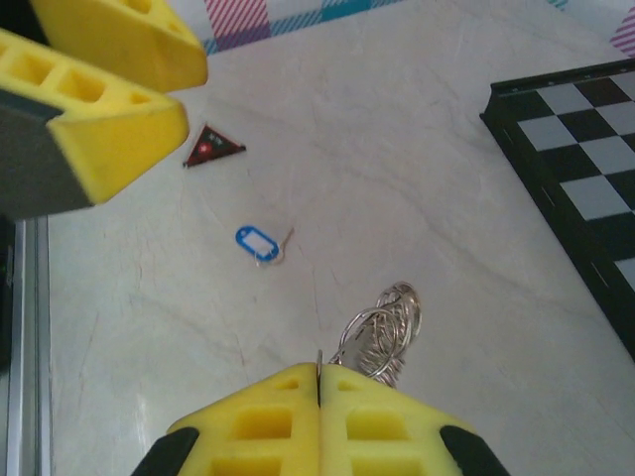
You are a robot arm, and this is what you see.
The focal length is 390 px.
Prompt: Is the blue key skinnier than 1 cm? Answer yes or no.
Response: No.

Prompt: Which way does the blue key have to go in the picture to reach the red-and-black triangle? Up or down?
Response: up

